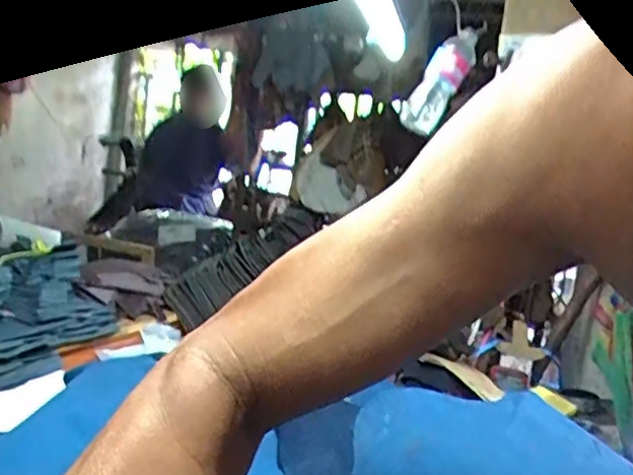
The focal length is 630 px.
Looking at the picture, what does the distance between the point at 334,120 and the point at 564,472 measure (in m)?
1.443

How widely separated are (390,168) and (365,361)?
1629 millimetres

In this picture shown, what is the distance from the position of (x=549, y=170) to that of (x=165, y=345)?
3.582 feet

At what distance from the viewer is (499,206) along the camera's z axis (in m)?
0.264

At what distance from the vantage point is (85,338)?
1094 mm

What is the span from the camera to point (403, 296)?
0.289 metres

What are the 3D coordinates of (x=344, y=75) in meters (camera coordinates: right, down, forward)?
(0.090, -0.519, 2.014)

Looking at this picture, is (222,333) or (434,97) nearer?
(222,333)

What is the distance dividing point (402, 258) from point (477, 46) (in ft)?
3.106

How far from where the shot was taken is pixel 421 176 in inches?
11.37

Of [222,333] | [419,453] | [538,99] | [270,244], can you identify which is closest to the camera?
[538,99]

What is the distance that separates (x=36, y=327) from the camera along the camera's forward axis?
100.2 centimetres

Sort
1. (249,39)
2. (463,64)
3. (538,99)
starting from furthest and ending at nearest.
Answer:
(249,39) → (463,64) → (538,99)

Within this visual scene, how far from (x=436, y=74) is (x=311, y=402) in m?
0.914

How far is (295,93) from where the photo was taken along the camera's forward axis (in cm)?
199.5

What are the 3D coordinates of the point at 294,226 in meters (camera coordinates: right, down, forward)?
(-0.060, -0.029, 1.729)

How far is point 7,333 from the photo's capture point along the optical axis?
3.078 feet

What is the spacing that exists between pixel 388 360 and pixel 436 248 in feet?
0.198

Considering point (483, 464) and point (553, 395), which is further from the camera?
point (553, 395)

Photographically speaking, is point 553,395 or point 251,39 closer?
point 553,395

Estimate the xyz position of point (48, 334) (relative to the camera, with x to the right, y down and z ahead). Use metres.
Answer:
(-0.429, 0.155, 1.003)

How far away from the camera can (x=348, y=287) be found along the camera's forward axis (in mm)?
298

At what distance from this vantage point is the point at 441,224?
27.6 centimetres
